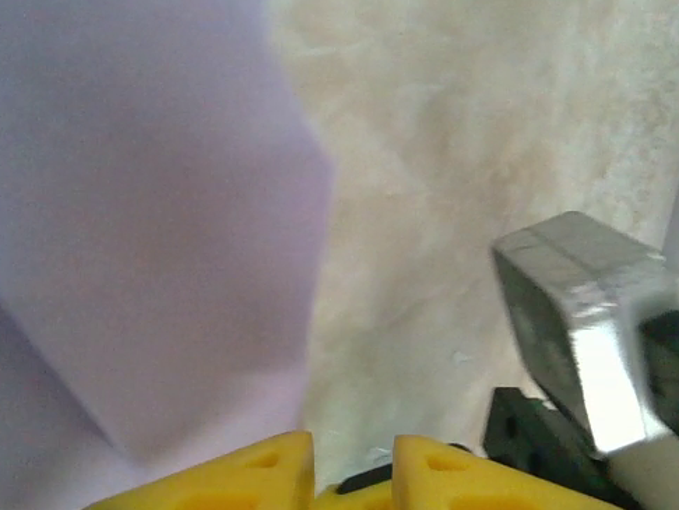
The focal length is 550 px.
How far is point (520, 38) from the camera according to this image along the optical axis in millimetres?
183

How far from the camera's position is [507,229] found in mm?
213

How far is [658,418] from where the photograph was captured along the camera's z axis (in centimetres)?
10.5

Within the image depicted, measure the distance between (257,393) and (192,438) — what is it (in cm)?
1.8

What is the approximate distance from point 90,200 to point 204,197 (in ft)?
0.069

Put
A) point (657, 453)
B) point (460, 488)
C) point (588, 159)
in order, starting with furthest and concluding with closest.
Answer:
point (588, 159), point (657, 453), point (460, 488)

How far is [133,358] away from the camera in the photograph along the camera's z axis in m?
0.096

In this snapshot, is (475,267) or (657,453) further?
(475,267)

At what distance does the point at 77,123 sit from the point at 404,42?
0.274 ft

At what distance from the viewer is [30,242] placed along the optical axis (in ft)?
0.257

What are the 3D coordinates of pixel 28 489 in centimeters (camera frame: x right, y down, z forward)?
(-4.9, 3.7, 8.6)

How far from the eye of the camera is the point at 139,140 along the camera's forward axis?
87 millimetres

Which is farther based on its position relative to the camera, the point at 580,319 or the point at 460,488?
the point at 580,319

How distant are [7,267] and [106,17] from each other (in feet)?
0.125

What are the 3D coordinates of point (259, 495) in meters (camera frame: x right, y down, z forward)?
(-0.010, 0.030, 0.069)

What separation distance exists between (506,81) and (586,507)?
5.88 inches

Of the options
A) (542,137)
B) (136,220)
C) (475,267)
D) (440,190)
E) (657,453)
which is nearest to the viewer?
(136,220)

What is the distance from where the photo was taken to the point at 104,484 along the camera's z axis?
0.318ft

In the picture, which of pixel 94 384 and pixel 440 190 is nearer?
pixel 94 384

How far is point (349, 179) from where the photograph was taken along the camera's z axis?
0.131m

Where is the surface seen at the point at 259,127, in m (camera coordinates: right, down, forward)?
(-0.015, -0.024, 0.105)

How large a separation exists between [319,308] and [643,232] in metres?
0.394

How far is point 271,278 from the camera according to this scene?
0.387 ft
